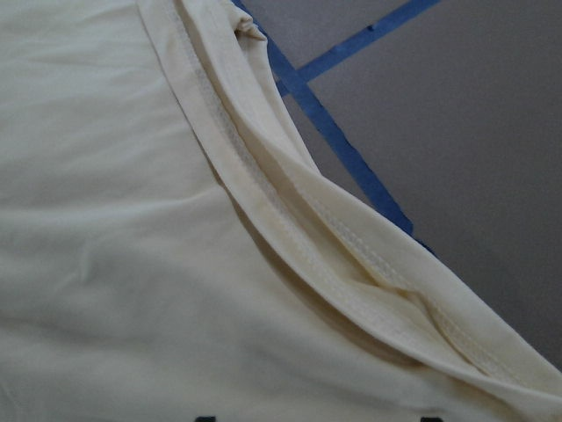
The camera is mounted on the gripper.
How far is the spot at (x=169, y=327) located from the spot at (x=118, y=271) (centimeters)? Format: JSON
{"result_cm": 3.5}
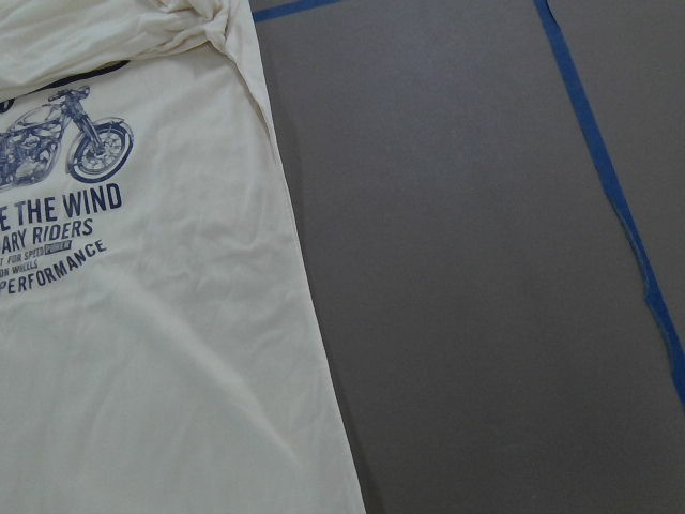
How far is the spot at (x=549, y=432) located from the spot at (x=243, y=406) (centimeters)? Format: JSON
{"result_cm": 16.4}
